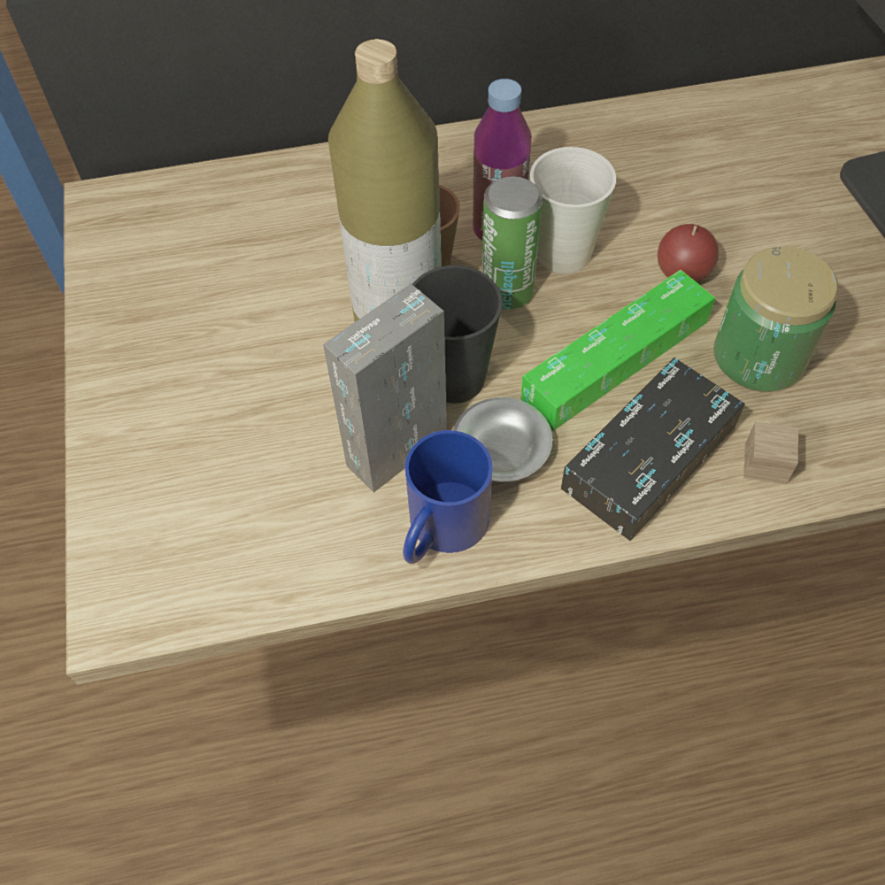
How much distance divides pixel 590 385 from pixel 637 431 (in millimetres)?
64

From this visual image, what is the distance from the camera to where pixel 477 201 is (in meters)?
1.000

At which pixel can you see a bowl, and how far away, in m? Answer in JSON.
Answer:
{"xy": [509, 435], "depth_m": 0.903}

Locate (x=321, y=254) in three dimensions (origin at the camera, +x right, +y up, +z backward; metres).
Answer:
(-0.127, 0.198, -1.033)

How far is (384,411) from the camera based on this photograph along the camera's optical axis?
2.605 feet

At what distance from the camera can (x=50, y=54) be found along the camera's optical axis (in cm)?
109.0

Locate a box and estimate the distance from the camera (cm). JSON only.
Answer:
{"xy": [388, 383], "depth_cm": 77.0}

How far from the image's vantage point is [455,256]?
1.028 meters

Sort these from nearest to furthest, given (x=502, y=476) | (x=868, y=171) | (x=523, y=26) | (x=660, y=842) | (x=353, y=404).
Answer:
1. (x=353, y=404)
2. (x=502, y=476)
3. (x=868, y=171)
4. (x=523, y=26)
5. (x=660, y=842)

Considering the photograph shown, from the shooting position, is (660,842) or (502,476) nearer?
(502,476)

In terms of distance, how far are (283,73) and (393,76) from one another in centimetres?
50.1

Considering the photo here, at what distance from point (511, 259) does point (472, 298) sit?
2.49 inches

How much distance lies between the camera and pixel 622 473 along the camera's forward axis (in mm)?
837

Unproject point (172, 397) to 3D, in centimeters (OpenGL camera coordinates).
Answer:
(-25.8, 4.3, -93.7)

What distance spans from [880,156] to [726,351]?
0.361m

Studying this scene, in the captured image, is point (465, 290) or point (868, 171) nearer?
point (465, 290)

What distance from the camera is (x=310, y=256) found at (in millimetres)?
1032

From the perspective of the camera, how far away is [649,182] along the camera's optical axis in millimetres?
1082

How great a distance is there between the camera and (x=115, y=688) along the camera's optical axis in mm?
1694
